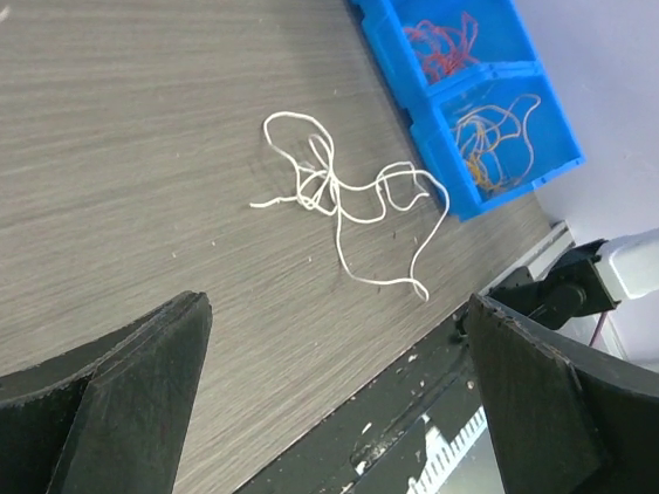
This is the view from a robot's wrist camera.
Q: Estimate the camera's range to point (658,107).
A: 66.5 cm
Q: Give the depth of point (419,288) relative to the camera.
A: 51.4 cm
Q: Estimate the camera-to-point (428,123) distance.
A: 55.0 cm
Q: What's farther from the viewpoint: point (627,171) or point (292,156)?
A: point (627,171)
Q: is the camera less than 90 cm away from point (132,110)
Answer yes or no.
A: yes
